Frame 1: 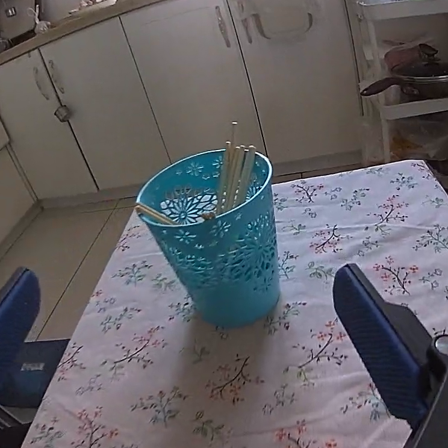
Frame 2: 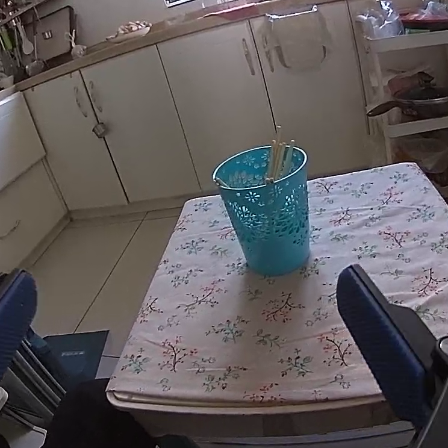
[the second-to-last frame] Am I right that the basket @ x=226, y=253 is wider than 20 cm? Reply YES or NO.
NO
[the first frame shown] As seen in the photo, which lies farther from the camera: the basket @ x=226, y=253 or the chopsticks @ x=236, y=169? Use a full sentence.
As for the basket @ x=226, y=253 and the chopsticks @ x=236, y=169, the farther away is the chopsticks.
